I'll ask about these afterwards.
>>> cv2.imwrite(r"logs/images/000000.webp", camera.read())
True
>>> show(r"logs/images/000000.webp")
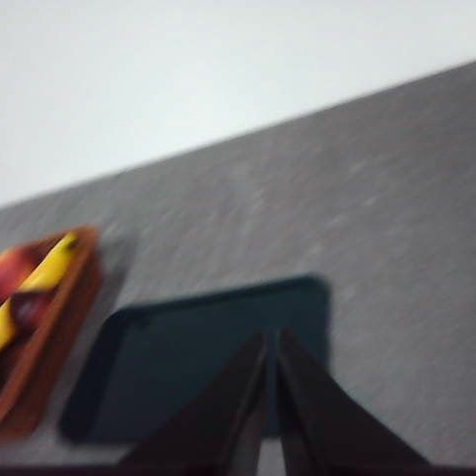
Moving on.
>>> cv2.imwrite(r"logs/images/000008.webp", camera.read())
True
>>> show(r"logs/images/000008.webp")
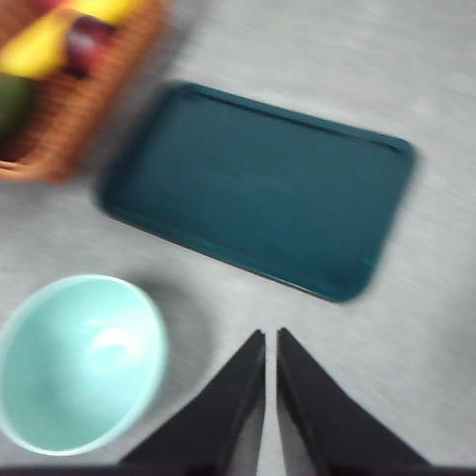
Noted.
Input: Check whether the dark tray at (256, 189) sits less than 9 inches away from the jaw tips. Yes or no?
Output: no
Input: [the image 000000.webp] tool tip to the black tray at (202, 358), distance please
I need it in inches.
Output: roughly 13.0 inches
